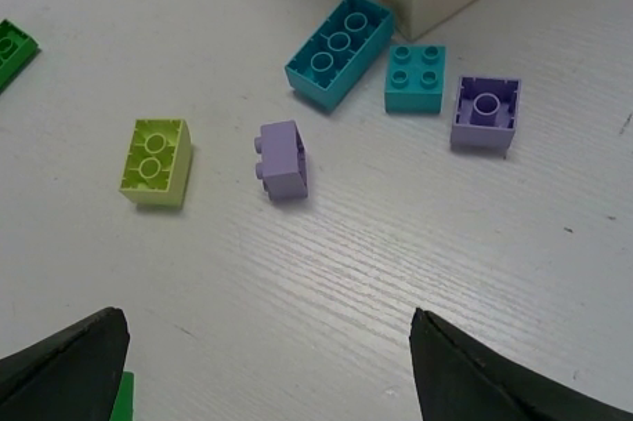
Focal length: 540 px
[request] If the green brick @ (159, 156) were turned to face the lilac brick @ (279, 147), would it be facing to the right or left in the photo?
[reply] right
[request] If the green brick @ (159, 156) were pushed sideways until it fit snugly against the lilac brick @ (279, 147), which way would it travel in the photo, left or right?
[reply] right
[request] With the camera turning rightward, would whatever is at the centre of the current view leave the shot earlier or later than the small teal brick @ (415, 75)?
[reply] earlier
